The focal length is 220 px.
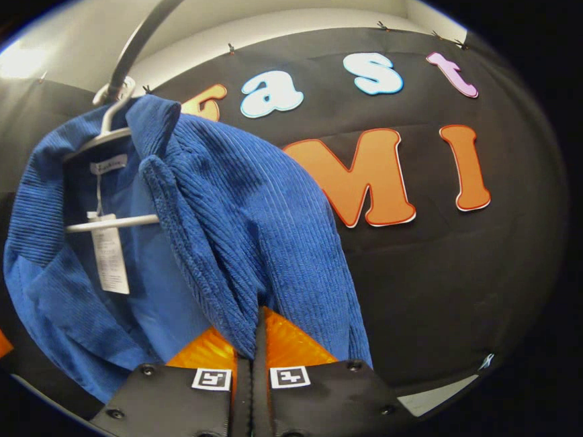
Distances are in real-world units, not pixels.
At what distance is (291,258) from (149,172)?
102mm

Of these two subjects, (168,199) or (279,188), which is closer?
(168,199)

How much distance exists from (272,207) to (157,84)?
139.9cm

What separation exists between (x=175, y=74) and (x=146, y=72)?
0.44m

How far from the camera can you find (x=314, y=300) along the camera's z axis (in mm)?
133

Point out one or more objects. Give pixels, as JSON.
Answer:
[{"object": "hanger", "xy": [111, 127]}]

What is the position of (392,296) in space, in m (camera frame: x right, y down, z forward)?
(0.334, 0.272, 0.589)

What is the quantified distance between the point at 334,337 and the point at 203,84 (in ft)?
3.64

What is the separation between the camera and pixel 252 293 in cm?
11.6

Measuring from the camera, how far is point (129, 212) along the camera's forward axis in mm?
168

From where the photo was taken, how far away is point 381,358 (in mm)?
583

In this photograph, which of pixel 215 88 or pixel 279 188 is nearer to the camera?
pixel 279 188

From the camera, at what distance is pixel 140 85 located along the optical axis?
3.035 ft

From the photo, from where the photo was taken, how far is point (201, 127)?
5.02 inches

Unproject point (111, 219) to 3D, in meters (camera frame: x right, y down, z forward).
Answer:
(-0.181, 0.001, 0.161)

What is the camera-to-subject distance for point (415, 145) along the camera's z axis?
0.56m

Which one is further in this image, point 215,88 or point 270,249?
point 215,88

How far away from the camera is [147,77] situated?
35.76 inches
